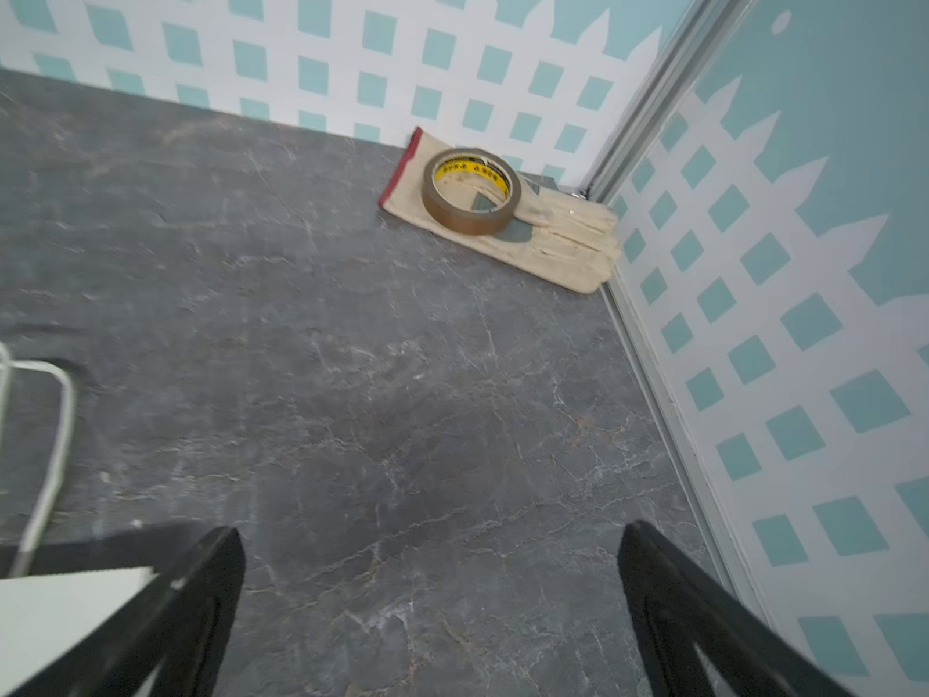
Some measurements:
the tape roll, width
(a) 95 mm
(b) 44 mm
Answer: a
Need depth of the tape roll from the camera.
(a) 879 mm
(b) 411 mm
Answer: b
